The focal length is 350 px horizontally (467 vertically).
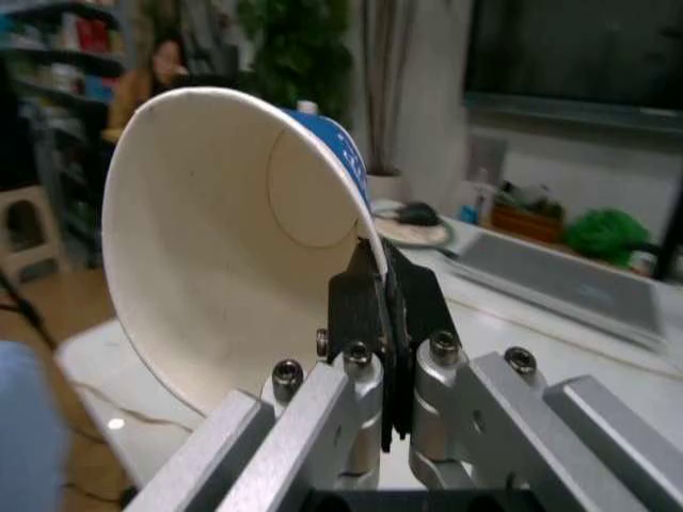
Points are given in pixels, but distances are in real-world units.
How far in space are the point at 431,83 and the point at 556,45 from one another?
794 mm

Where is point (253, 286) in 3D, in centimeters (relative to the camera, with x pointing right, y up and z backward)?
(-5.0, -1.2, -20.2)

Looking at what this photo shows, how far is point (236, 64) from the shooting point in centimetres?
312.9

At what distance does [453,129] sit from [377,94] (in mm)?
572

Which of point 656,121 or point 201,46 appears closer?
point 656,121

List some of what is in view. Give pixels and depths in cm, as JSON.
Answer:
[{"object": "cup", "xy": [223, 246], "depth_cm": 19.3}]

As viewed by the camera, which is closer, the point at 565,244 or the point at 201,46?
the point at 565,244

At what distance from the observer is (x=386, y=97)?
8.767 feet

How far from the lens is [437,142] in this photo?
255.0 centimetres

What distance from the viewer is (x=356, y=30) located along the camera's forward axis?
106.66 inches

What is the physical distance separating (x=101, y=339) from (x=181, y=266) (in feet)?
1.170

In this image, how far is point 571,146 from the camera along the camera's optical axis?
2.071 meters

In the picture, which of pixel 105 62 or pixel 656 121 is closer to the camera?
pixel 656 121

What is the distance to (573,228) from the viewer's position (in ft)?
6.191

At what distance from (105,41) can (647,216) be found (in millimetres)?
3561

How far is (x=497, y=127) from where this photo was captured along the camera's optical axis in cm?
228.3

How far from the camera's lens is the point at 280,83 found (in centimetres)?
259.1

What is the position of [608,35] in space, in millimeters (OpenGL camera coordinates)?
(1400, 871, -1778)
